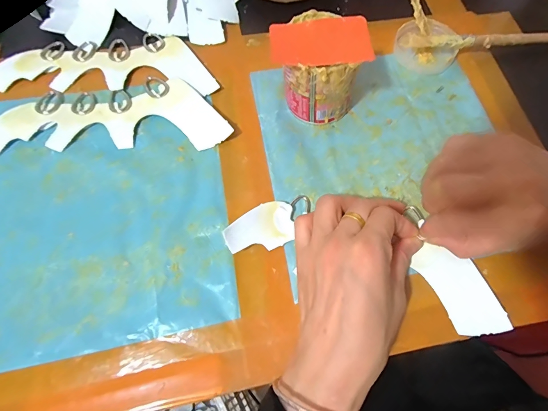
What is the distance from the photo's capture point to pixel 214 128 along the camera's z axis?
0.314m

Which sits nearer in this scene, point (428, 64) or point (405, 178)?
point (405, 178)

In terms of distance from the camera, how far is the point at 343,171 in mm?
296

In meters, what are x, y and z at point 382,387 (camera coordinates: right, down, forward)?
(0.131, 0.218, 0.378)

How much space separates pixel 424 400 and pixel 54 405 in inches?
14.47

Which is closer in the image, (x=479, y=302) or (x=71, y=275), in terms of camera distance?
(x=479, y=302)

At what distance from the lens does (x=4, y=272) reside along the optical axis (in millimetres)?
286

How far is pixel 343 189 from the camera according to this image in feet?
0.943

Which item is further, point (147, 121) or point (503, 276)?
point (147, 121)

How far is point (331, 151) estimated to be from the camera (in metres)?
0.305

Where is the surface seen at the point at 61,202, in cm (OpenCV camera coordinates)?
(-18.1, -0.3, 30.5)

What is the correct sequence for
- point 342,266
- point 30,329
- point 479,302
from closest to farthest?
point 342,266 < point 479,302 < point 30,329

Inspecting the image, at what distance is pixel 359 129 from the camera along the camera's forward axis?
310 mm

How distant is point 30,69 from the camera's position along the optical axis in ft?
1.185

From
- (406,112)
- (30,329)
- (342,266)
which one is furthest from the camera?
(406,112)

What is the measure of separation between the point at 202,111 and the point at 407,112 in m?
0.201

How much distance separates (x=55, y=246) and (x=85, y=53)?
0.208 metres

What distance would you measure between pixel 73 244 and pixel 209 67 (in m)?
0.211

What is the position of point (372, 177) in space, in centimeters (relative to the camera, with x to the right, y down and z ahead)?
(9.1, -2.5, 29.0)

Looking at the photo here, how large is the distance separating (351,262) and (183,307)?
0.139 metres

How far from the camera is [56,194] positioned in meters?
0.308

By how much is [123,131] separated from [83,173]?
0.168ft

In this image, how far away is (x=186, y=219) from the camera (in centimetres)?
28.9
